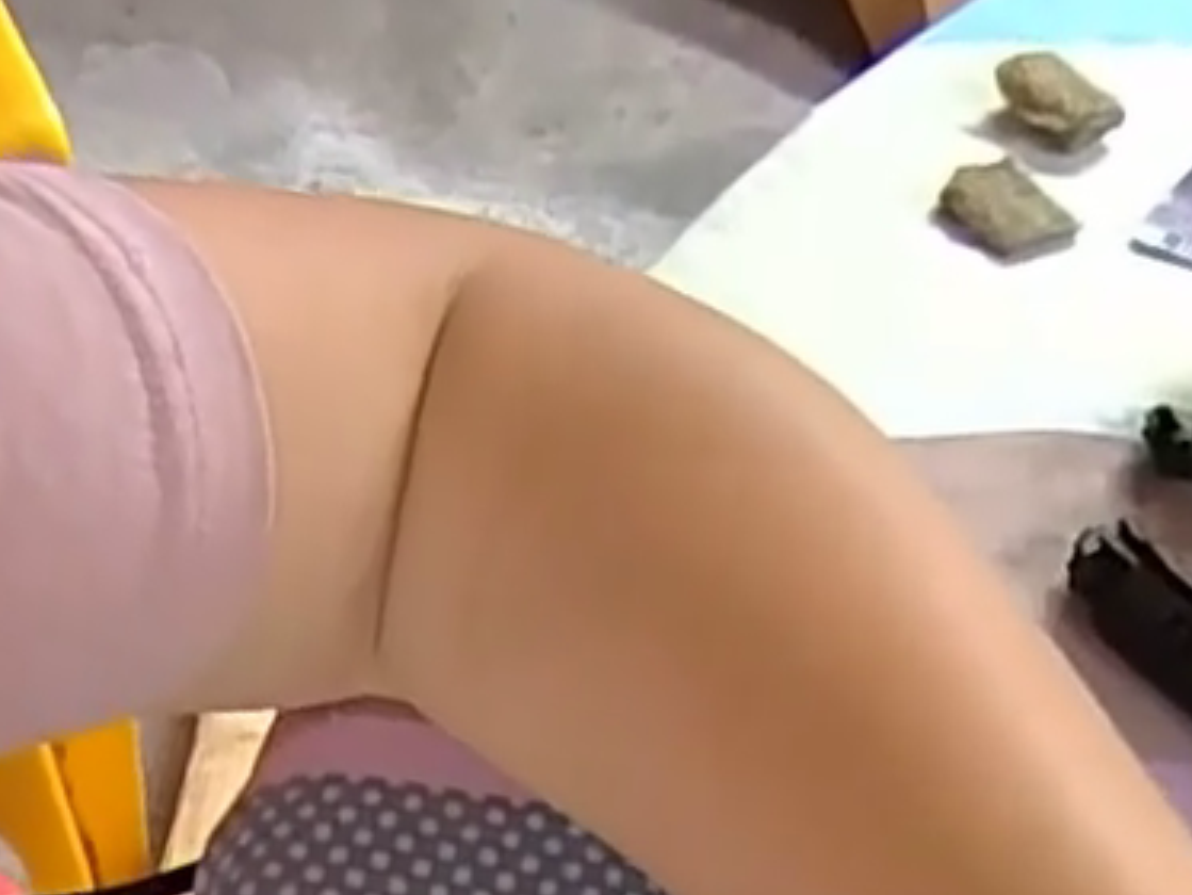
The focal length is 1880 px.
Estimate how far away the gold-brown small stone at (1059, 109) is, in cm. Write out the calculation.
Edge pixels: (997, 64), (1100, 142)
Real size ≈ 2.9 cm
Size in the image = √((1100 - 997)² + (142 - 64)²) = 129 px
Distance from the camera = focal length × real size / size in the image = 1880 × 2.9 / 129 = 42.3 cm
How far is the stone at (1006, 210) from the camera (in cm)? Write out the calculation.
Edge pixels: (957, 169), (1047, 255)
Real size ≈ 2.7 cm
Size in the image = √((1047 - 957)² + (255 - 169)²) = 124 px
Distance from the camera = focal length × real size / size in the image = 1880 × 2.7 / 124 = 40.9 cm
